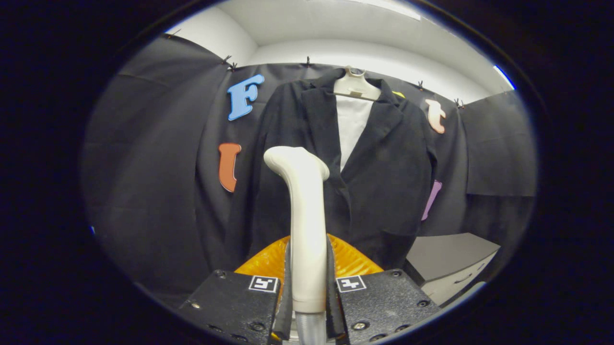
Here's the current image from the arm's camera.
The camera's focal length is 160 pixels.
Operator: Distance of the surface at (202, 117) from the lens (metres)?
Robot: 0.620 m.
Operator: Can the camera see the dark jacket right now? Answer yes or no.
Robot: Yes.
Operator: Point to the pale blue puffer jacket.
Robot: There isn't a pale blue puffer jacket in this view.
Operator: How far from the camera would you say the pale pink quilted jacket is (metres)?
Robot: This image doesn't seem to have a pale pink quilted jacket in it.
